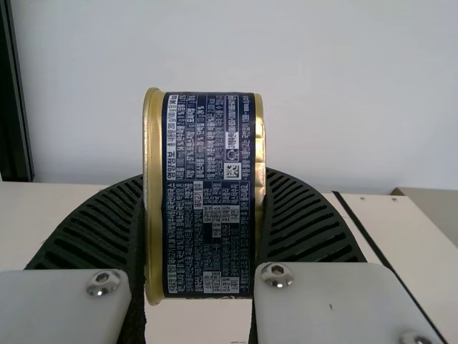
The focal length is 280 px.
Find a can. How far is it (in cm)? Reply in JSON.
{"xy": [204, 139], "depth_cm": 10.4}
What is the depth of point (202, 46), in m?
0.517
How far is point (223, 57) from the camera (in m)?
0.540
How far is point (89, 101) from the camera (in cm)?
52.2
